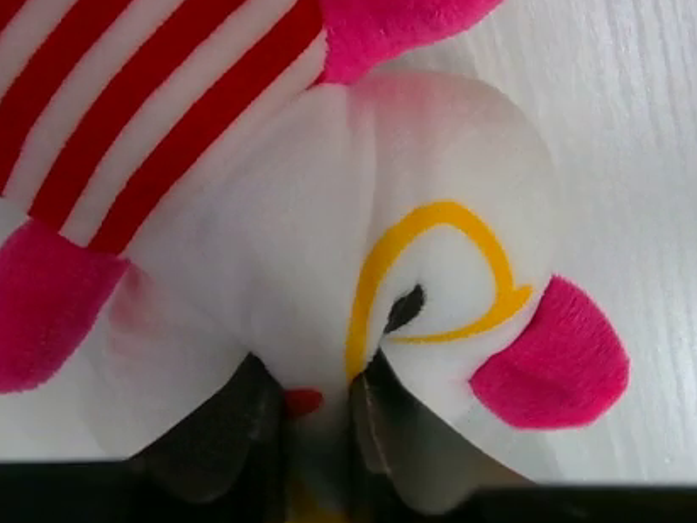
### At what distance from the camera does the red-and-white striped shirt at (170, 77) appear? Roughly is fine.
4 inches

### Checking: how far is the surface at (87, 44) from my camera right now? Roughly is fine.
4 inches

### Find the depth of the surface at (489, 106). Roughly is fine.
5 inches

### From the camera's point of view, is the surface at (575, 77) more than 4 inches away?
yes

